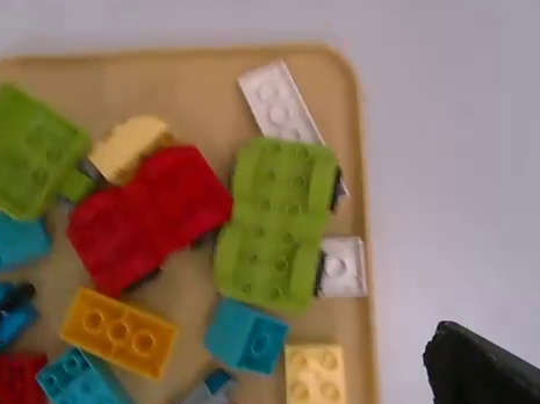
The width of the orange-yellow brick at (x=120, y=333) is 0.03 metres.
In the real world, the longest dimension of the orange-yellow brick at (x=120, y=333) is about 0.07 metres.
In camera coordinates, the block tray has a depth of 0.27 metres.
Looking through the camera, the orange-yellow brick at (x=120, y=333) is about 0.26 metres away.
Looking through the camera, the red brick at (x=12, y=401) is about 0.26 metres away.
